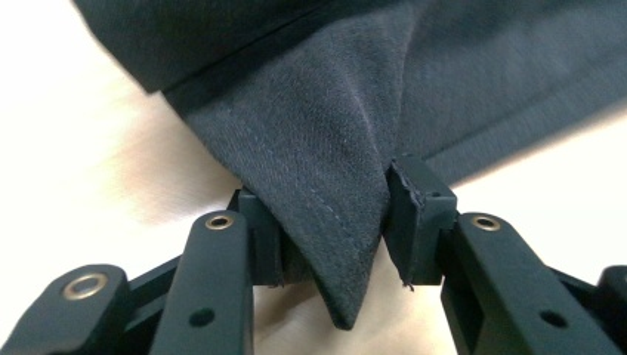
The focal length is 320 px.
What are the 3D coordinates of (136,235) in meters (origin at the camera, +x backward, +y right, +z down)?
(-0.114, -0.063, 0.021)

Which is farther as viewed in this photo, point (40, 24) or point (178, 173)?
point (40, 24)

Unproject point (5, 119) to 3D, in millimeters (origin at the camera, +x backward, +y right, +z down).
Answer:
(-126, -122, -23)

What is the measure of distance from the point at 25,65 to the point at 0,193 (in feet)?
0.192

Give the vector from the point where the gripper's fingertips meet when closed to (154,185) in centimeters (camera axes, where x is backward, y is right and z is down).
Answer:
(-1.0, -7.0, 0.1)

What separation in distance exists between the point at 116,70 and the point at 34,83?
32 millimetres

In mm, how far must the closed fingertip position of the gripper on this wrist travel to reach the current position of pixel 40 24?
156

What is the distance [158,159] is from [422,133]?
10.2 cm

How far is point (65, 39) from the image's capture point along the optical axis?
0.472 feet

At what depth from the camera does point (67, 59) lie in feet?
0.457

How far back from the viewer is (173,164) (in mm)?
125

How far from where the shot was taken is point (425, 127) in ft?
0.397

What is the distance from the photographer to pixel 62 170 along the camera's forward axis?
120 millimetres

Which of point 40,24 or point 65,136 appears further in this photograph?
point 40,24

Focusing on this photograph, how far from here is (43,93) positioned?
0.132 metres

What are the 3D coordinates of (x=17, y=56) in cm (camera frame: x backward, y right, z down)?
(-13.8, -12.8, -5.2)

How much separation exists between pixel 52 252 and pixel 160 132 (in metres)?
0.056

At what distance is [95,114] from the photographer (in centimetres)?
13.0

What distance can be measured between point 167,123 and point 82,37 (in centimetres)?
6.3

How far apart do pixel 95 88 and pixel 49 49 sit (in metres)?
0.031

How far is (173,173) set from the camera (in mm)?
124

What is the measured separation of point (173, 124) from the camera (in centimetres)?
13.1
